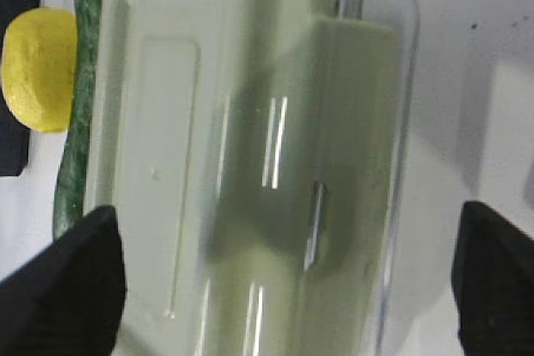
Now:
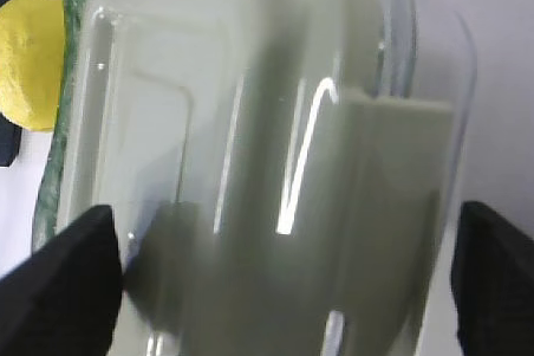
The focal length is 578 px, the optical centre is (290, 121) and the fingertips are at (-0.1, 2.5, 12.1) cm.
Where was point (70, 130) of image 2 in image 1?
[94, 104]
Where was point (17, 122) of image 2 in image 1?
[30, 124]
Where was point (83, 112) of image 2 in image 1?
[106, 81]
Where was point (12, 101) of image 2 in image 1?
[26, 104]
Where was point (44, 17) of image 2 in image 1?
[52, 26]
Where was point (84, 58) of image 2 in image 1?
[105, 37]
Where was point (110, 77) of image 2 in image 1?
[127, 48]
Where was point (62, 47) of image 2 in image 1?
[72, 48]
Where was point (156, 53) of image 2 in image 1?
[166, 18]
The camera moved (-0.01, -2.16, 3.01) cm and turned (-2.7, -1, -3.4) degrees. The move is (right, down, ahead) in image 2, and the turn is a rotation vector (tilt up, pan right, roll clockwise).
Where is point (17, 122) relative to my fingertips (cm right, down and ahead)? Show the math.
In image 1: (30, 124)
Lens distortion: small
Without the rotation = (30, 124) rotated by (2.7, 1, 3.4) degrees = (43, 82)
Shift in y = 82 - 122 = -40 px
Pixels from centre = 82 - 121 = -39 px
Depth = (focal length * move down - pixels from centre * move ahead) / shift = (578 * (-2.16) - (-39) * 3.01) / (-40) = (-1248.48 - (-117.39)) / (-40) = -1131.09 / (-40) = 28.3 cm
Right of the camera = (x - centre x) * depth / focal length = (17 - 290) * 28.3 / 578 = -13.4 cm
Down from the camera = (y - centre y) * depth / focal length = (122 - 121) * 28.3 / 578 = 0.0 cm
Offset = (right, down, depth) - fingertips = (-13.4, 0.0, 28.3) - (-0.1, 2.5, 12.1) = (-13.3, -2.5, 16.2) cm
Between the fingers? no
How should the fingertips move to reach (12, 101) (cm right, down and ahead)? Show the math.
In image 1: (26, 104)
Lens distortion: small
Without the rotation = (26, 104) rotated by (2.7, 1, 3.4) degrees = (40, 62)
Shift in y = 62 - 101 = -39 px
Pixels from centre = 62 - 121 = -59 px
Depth = (focal length * move down - pixels from centre * move ahead) / shift = (578 * (-2.16) - (-59) * 3.01) / (-39) = (-1248.48 - (-177.59)) / (-39) = -1070.89 / (-39) = 27.5 cm
Right of the camera = (x - centre x) * depth / focal length = (12 - 290) * 27.5 / 578 = -13.2 cm
Down from the camera = (y - centre y) * depth / focal length = (101 - 121) * 27.5 / 578 = -1.0 cm
Offset = (right, down, depth) - fingertips = (-13.2, -1.0, 27.5) - (-0.1, 2.5, 12.1) = (-13.1, -3.5, 15.4) cm
Between the fingers? no
